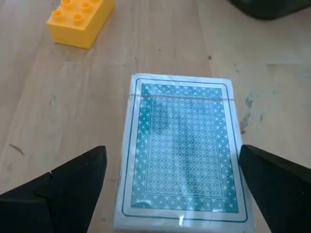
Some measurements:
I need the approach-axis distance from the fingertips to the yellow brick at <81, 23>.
7.8 cm.
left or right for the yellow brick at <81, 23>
Left, no doubt.
